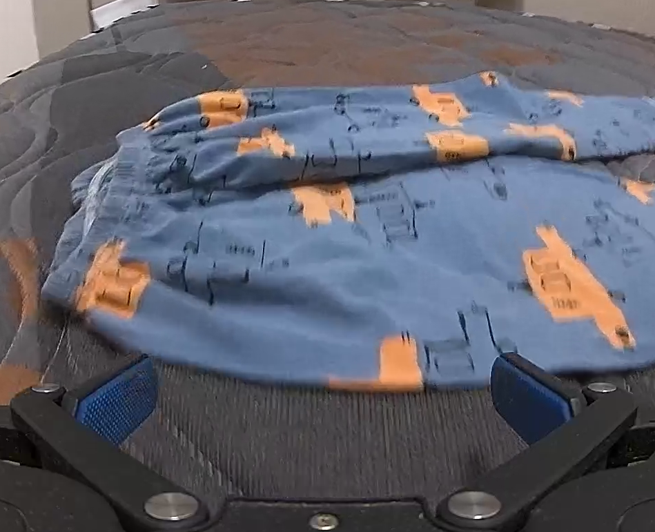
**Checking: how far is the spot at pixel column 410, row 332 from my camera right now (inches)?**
Around 8.3 in.

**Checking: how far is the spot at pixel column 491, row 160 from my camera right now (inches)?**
Around 14.1 in.

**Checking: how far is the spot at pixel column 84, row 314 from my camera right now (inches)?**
Around 8.7 in.

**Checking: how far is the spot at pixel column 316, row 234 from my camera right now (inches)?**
Around 10.5 in.

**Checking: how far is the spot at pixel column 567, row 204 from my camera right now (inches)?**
Around 12.5 in.

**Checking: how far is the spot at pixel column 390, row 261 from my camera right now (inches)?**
Around 10.0 in.

